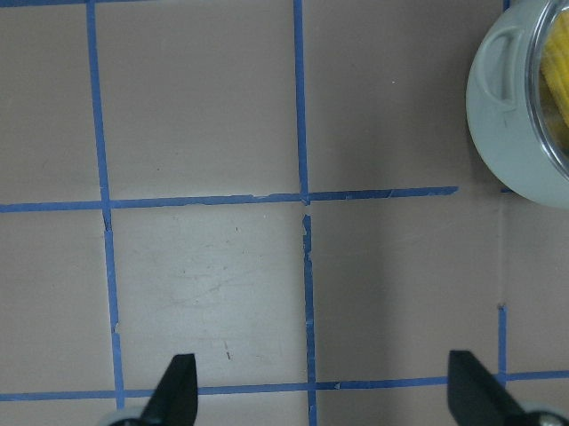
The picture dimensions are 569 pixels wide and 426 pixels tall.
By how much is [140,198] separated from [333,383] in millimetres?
331

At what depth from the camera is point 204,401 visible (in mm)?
519

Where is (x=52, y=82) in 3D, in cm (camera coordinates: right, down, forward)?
(-27.4, -15.5, 48.1)

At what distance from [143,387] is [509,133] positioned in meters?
0.51

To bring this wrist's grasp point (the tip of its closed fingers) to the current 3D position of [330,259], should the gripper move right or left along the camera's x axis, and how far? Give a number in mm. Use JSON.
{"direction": "right", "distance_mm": 41}

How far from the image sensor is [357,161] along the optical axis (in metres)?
0.49

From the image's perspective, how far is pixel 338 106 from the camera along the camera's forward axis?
1.596ft

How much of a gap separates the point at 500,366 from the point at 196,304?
15.27 inches

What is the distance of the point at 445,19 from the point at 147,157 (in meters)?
0.39

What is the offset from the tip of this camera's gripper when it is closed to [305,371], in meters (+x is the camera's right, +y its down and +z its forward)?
(0.011, 0.139, 0.356)

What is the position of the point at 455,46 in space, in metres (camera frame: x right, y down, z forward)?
(0.197, -0.197, 0.481)

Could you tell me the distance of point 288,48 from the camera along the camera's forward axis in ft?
1.57

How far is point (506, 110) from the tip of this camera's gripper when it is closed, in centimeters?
32.6

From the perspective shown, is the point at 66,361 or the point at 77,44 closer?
the point at 77,44

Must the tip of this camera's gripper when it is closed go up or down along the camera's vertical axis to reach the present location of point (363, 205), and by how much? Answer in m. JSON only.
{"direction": "up", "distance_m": 0.069}

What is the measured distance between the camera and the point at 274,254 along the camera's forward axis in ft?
1.65

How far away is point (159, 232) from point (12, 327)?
0.723 ft

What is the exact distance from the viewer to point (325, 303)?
0.51 meters

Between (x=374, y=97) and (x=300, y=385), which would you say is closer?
(x=374, y=97)

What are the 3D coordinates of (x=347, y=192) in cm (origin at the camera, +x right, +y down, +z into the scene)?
(7.3, -2.7, 49.6)

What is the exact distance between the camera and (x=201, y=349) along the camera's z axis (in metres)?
0.51

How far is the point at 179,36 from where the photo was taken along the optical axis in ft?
1.57

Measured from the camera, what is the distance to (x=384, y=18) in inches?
18.76

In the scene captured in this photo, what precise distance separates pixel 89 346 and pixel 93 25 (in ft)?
1.27
